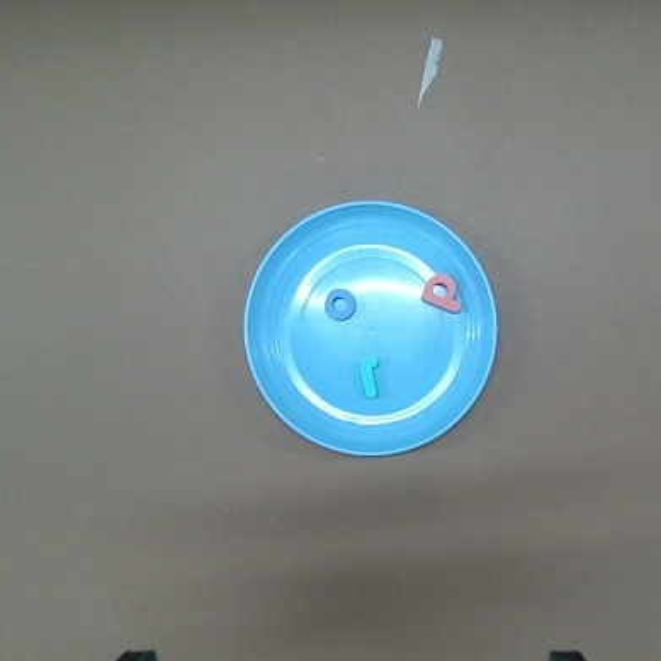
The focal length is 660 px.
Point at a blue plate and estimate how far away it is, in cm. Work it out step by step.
Location: (301, 367)
Endpoints: (243, 329), (498, 329)
Apparent size = 498 - 243 = 255 px
Real size ~ 20.0 cm
Depth = focal length * real size / apparent size = 660 * 20.0 / 255 = 51.8 cm
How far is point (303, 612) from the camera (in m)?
0.559
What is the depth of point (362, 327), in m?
0.531
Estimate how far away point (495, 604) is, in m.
0.559
